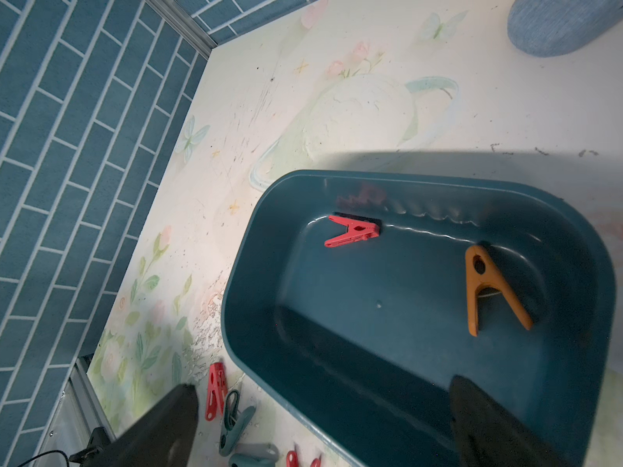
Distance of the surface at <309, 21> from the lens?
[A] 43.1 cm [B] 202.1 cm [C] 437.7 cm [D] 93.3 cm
A
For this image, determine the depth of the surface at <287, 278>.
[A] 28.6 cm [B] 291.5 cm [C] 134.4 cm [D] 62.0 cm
A
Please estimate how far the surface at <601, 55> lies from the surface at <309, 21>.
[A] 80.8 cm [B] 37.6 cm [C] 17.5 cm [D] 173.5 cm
B
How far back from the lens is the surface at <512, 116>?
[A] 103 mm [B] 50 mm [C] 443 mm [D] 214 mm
D
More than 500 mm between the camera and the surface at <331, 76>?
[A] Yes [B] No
B
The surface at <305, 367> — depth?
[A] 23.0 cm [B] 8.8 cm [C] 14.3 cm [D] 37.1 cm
A
